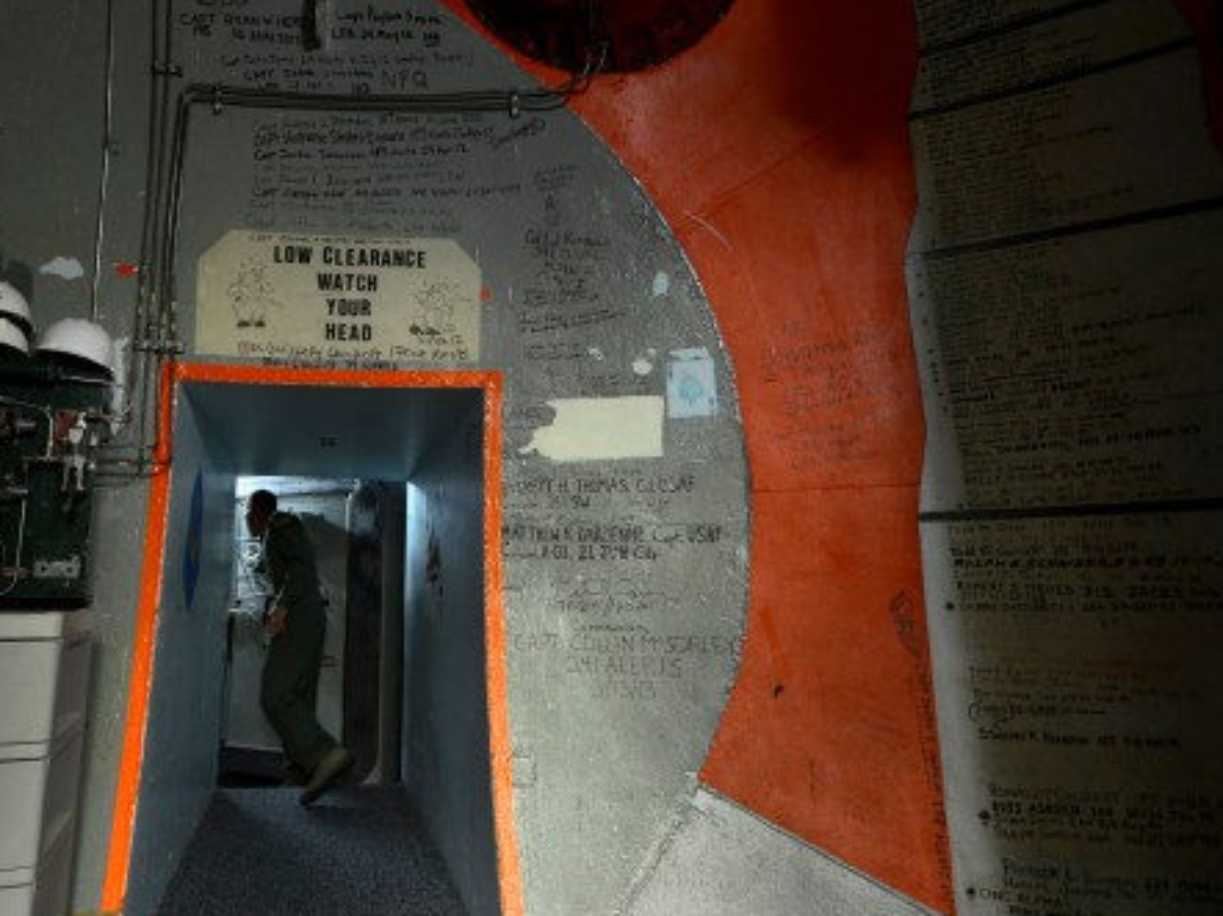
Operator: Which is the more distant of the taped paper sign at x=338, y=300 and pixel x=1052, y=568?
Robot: It's the taped paper sign at x=338, y=300.
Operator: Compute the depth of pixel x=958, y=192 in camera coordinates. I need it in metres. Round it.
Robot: It's about 2.1 m away.
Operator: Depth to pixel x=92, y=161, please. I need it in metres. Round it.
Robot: Its depth is about 2.3 m.
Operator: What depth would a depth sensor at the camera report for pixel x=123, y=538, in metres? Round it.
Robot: About 2.2 m.
